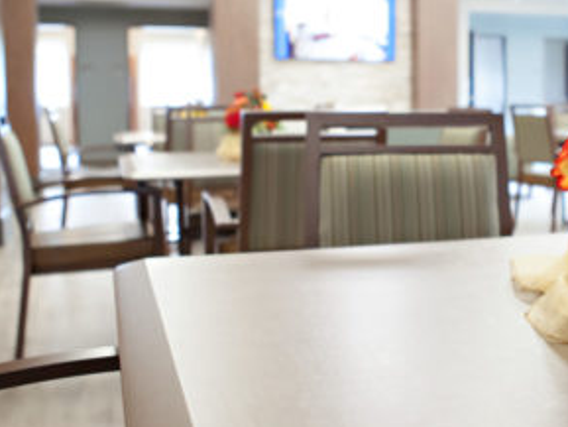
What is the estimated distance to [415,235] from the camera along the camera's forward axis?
1.57 meters

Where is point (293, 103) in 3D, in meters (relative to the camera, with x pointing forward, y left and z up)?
(8.26, -0.11, 1.22)

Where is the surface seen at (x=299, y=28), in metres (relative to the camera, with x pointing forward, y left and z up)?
(8.12, -0.17, 2.02)

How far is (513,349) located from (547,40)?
43.6ft

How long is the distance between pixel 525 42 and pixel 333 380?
13055 mm

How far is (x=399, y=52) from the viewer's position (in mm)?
8345

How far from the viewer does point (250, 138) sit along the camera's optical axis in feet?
7.04

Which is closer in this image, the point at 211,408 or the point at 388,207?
the point at 211,408

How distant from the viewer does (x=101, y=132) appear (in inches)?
494

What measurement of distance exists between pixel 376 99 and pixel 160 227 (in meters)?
5.96

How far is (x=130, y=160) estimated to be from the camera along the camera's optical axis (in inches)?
132

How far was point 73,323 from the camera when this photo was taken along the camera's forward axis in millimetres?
3302

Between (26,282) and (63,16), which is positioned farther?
(63,16)

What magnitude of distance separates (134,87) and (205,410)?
15.1 metres

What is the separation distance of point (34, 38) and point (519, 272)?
7.00 m

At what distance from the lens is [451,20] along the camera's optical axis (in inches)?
320

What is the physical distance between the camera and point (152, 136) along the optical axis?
18.9 feet

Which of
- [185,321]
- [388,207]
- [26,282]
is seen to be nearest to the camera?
[185,321]

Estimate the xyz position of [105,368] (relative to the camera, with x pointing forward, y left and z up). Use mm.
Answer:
(970, 215, -188)

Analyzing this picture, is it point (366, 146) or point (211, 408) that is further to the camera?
point (366, 146)

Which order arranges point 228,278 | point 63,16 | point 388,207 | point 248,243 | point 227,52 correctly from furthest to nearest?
point 63,16 → point 227,52 → point 248,243 → point 388,207 → point 228,278

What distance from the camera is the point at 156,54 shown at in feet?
50.6

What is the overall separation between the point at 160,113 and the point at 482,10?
6.24 m
